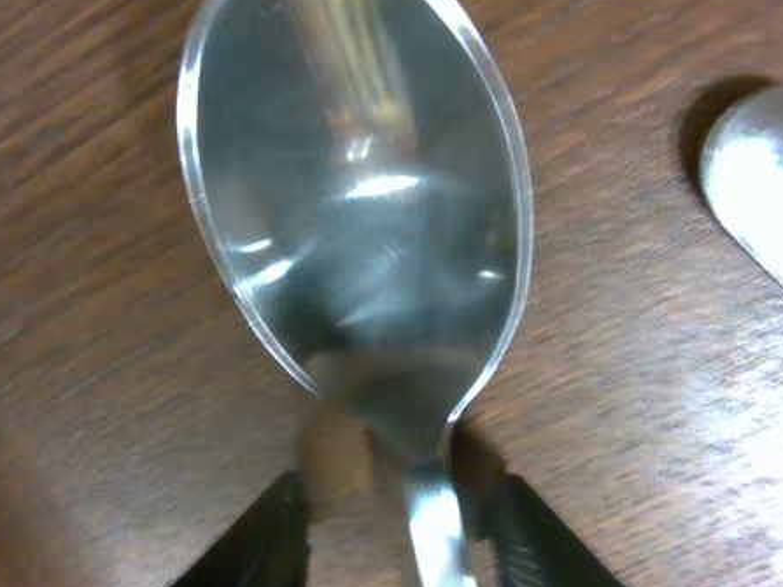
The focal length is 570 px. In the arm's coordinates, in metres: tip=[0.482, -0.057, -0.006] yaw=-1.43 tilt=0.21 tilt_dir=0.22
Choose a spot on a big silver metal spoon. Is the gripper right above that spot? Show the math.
Big silver metal spoon: at (352, 146)
Spot straight below the gripper: (395, 493)
Offset right in the image: about -0.007 m
Offset up in the image: about 0.058 m
Image right, in the arm's axes = (cos(yaw), sin(yaw)) = (cos(-1.43), sin(-1.43)) = (0.140, -0.990)
Image up, in the arm's axes = (-sin(yaw), cos(yaw)) = (0.990, 0.140)
Move = offset right * image right + offset up * image up = -0.007 * (0.140, -0.990) + 0.058 * (0.990, 0.140) = (0.056, 0.015) m
New position = tip + move = (0.482, -0.057) + (0.056, 0.015) = (0.538, -0.042) m
Length of the move = sqrt(0.056^2 + 0.015^2) = 0.058 m
Lined up (within 0.02 m)? 0.058 >= 0.02, so no
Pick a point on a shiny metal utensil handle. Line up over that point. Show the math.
Shiny metal utensil handle: at (438, 537)
Spot straight below the gripper: (395, 493)
Offset right in the image: about 0.007 m
Offset up in the image: about -0.007 m
Image right, in the arm's axes = (cos(yaw), sin(yaw)) = (cos(-1.43), sin(-1.43)) = (0.140, -0.990)
Image up, in the arm's axes = (-sin(yaw), cos(yaw)) = (0.990, 0.140)
Move = offset right * image right + offset up * image up = 0.007 * (0.140, -0.990) + (-0.007) * (0.990, 0.140) = (-0.006, -0.008) m
New position = tip + move = (0.482, -0.057) + (-0.006, -0.008) = (0.476, -0.065) m
Length of the move = sqrt((-0.006)^2 + (-0.008)^2) = 0.010 m
Lined up to begin with (within 0.02 m)? 0.010 < 0.02, so yes
